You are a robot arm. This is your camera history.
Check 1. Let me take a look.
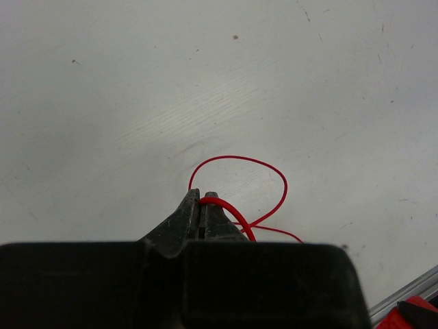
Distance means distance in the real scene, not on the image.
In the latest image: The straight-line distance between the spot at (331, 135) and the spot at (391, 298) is 306 millimetres.
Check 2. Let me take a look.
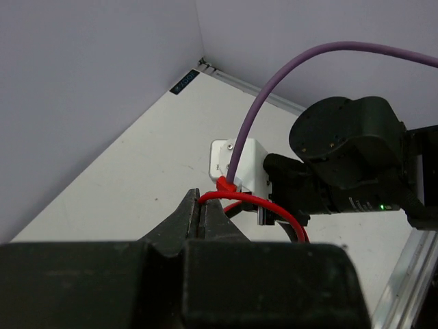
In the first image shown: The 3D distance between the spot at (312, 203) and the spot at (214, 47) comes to 268 millimetres.
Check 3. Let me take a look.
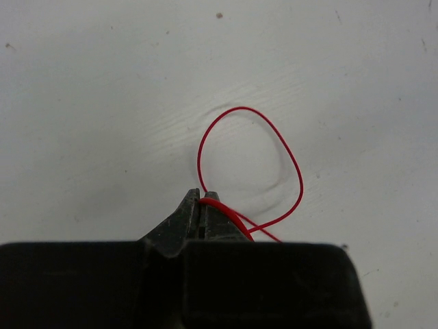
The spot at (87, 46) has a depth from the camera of 264 millimetres.
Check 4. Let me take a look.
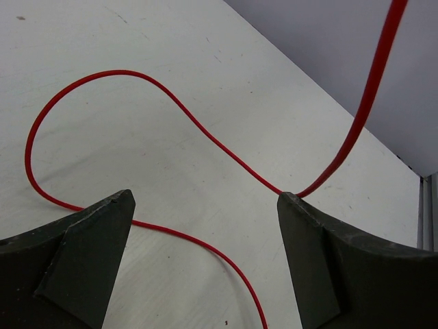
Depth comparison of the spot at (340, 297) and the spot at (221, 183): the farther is the spot at (221, 183).
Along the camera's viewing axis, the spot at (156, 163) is 234 millimetres out.
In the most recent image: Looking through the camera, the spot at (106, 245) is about 115 millimetres away.
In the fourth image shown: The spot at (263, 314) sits 197 millimetres from the camera.
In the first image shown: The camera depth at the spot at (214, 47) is 358 millimetres.
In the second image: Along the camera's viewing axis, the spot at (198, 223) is 98 millimetres out.
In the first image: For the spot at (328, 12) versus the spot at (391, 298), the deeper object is the spot at (391, 298).
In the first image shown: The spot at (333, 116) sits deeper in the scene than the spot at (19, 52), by 90 millimetres.
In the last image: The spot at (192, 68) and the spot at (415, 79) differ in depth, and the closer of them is the spot at (192, 68).
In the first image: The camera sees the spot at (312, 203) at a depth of 409 millimetres.
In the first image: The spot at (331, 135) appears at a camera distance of 405 millimetres.
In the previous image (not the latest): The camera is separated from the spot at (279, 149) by 288 millimetres.
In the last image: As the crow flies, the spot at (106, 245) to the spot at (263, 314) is 138 millimetres.
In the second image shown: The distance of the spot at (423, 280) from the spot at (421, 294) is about 27 millimetres.
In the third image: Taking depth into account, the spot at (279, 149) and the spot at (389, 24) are 183 millimetres apart.
